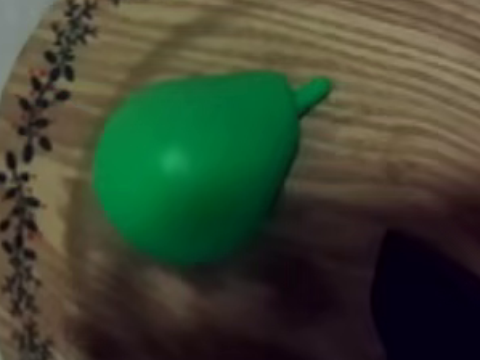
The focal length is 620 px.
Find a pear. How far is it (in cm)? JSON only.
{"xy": [195, 167], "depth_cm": 22.2}
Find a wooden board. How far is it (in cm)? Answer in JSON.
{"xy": [467, 73], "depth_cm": 23.1}
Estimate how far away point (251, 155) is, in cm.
22.8
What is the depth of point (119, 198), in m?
0.231
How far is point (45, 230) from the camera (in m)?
0.301
